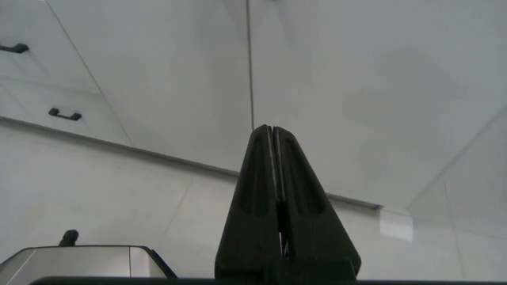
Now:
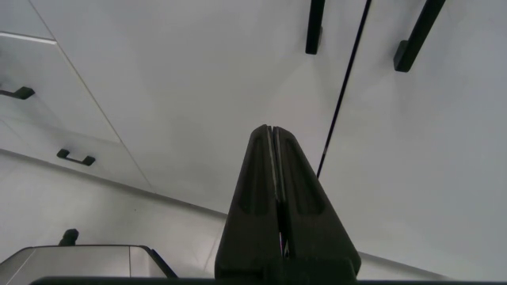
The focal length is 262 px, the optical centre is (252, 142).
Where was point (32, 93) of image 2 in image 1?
[27, 48]
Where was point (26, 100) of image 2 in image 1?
[21, 55]
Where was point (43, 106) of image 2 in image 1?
[36, 62]
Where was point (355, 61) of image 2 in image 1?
out of view
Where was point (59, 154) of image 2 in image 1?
[50, 112]
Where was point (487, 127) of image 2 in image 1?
[352, 47]
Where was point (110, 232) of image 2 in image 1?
[96, 185]
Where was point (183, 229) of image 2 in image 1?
[160, 181]
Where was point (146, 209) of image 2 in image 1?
[128, 166]
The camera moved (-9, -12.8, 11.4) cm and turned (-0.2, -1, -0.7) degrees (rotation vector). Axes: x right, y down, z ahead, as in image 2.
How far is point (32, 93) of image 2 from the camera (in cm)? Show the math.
In image 1: (27, 48)
Lens distortion: small
With the camera's turn undone = (27, 48) rotated by (0.2, 1, 0.7) degrees = (36, 46)
Shift in y = 46 - 93 = -47 px
Pixels from centre = 46 - 142 = -96 px
Depth = (focal length · move down - pixels from centre · move ahead) / shift = (262 · (-12.8) - (-96) · 11.4) / (-47) = (-3353.6 - (-1094.4)) / (-47) = -2259.2 / (-47) = 48.1 cm
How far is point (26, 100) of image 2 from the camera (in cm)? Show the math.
In image 1: (21, 55)
Lens distortion: small
With the camera's turn undone = (21, 55) rotated by (0.2, 1, 0.7) degrees = (30, 53)
Shift in y = 53 - 100 = -47 px
Pixels from centre = 53 - 142 = -89 px
Depth = (focal length · move down - pixels from centre · move ahead) / shift = (262 · (-12.8) - (-89) · 11.4) / (-47) = (-3353.6 - (-1014.6)) / (-47) = -2339 / (-47) = 49.8 cm
